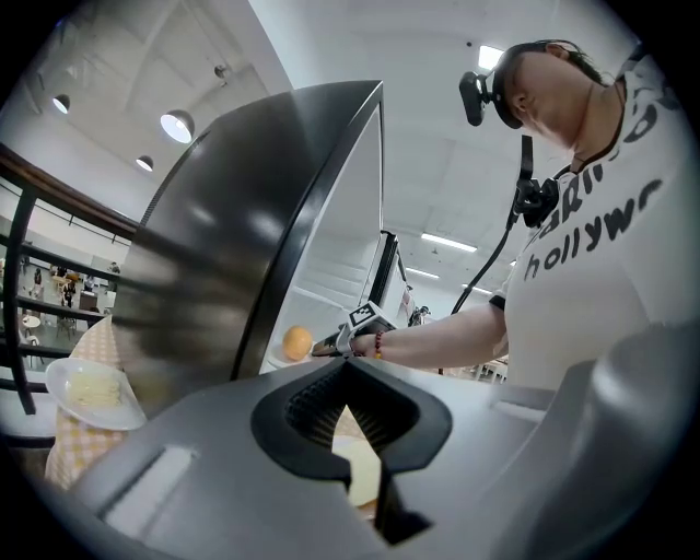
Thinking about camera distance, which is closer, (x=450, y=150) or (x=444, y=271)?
(x=450, y=150)

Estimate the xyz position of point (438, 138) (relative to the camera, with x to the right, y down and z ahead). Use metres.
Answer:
(1.360, -2.152, 1.895)

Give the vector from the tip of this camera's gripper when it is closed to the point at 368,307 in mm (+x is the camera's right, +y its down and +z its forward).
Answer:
(31, 8, 227)

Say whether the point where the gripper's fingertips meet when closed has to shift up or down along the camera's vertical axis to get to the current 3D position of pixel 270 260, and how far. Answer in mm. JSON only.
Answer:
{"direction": "up", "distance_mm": 63}

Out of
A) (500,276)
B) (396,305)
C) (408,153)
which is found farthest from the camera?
(500,276)

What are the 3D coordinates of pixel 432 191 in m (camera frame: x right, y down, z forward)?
(1.718, -1.788, 2.970)

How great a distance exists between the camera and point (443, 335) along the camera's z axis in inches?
9.46

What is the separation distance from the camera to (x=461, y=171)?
2255mm

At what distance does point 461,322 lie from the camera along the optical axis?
0.239 metres

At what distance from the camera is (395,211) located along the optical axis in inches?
156.48

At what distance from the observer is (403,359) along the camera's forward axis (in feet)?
0.826

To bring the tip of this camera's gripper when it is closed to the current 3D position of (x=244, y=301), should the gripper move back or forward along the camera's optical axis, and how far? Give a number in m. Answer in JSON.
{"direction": "back", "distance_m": 0.036}

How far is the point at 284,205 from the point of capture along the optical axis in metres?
0.083

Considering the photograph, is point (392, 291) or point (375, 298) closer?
point (375, 298)

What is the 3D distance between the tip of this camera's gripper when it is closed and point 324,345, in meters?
0.255

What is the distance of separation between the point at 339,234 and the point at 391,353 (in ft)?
1.211

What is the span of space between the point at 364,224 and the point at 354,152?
218 millimetres

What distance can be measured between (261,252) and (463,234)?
492.1 centimetres

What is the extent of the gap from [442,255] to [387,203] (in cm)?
272.7

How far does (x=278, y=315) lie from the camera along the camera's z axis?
0.091 m

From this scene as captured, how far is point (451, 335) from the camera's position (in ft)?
0.772

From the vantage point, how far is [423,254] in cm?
546.7

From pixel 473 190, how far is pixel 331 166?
12.251ft

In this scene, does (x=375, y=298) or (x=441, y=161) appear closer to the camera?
(x=375, y=298)

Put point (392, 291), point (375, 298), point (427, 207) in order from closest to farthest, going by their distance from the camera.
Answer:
1. point (375, 298)
2. point (392, 291)
3. point (427, 207)

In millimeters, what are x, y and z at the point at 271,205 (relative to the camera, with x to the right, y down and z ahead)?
(-41, -39, 78)

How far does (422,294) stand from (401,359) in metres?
6.483
